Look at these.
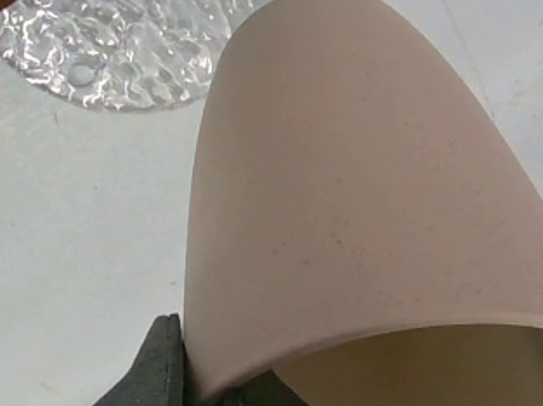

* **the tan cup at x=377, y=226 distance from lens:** 10.7 cm.
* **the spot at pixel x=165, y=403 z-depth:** 9.0 cm.
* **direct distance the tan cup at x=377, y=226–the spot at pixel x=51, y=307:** 21.0 cm.
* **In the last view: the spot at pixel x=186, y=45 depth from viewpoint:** 23.5 cm.
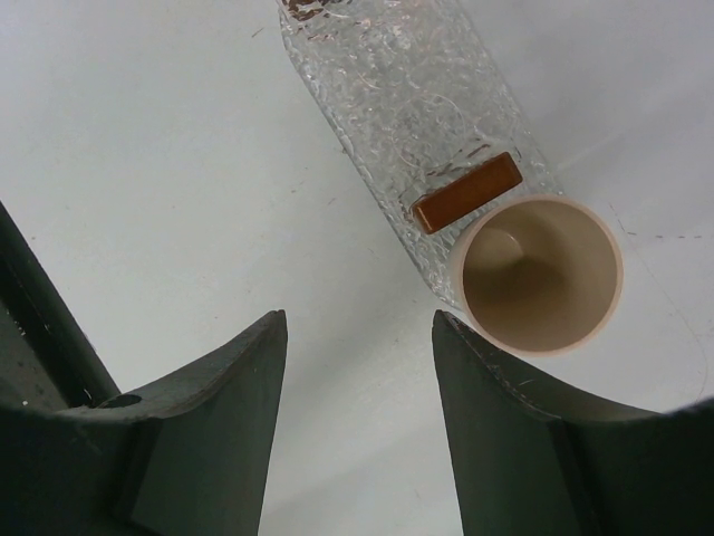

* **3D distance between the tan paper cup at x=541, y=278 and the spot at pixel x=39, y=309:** 37.6 cm.
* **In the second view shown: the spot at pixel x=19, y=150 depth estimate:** 32.8 cm.
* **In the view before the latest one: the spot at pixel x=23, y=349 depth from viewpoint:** 29.0 cm.
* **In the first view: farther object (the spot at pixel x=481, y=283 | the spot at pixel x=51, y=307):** The spot at pixel x=51, y=307.
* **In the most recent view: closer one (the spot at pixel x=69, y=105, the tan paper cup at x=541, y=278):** The tan paper cup at x=541, y=278.
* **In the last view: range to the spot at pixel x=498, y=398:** 7.9 cm.
